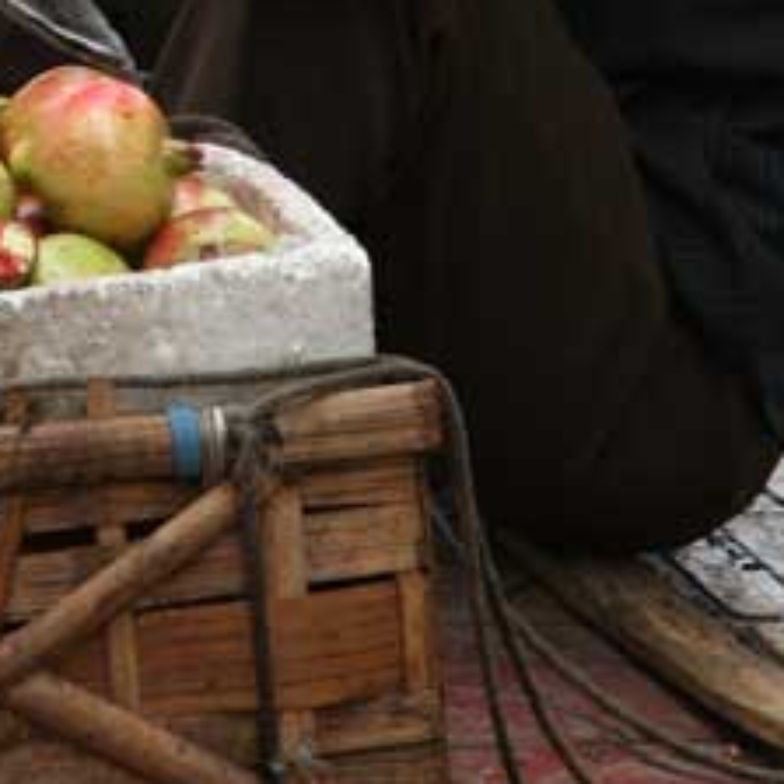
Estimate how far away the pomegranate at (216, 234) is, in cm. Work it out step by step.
Edge pixels: (144, 253), (273, 230)
Actual size ~ 9.4 cm
Apparent size = sqrt((273 - 144)**2 + (253 - 230)**2) = 131 px
Focal length ~ 10550 px
Distance from the camera = focal length * actual size / apparent size = 10550 * 9.4 / 131 = 757.0 cm
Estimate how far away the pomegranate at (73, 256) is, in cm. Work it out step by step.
Edge pixels: (33, 271), (126, 262)
Actual size ~ 6.7 cm
Apparent size = sqrt((126 - 33)**2 + (271 - 262)**2) = 93 px
Distance from the camera = focal length * actual size / apparent size = 10550 * 6.7 / 93 = 760.1 cm
